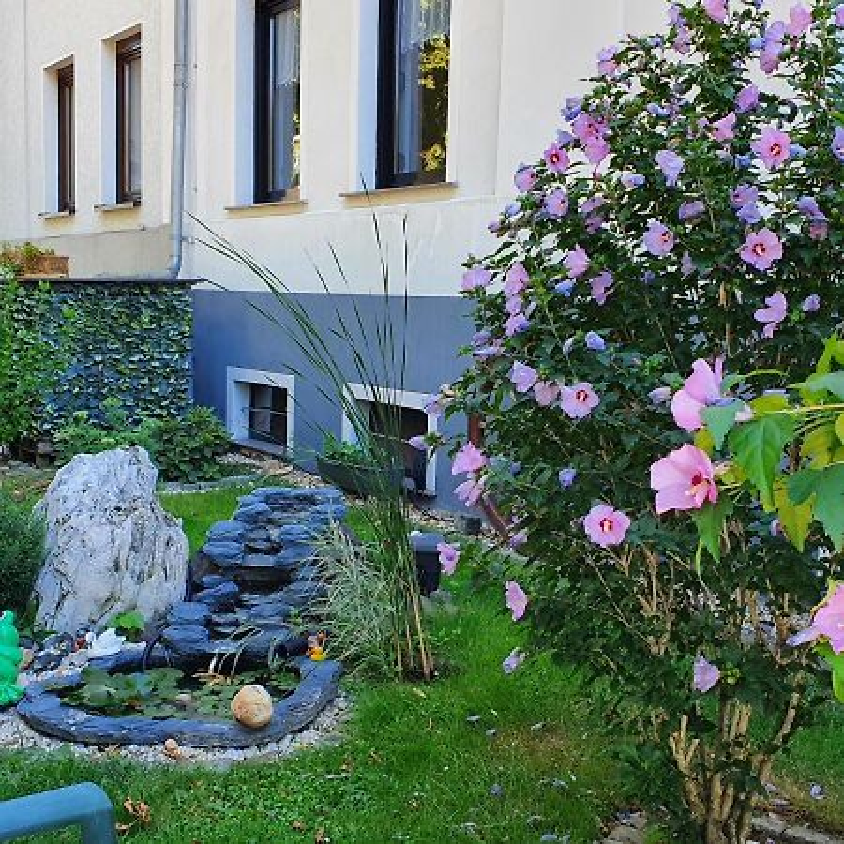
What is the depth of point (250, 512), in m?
5.232
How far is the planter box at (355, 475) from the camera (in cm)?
402.7
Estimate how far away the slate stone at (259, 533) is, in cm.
508.6
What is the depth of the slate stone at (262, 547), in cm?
499.8
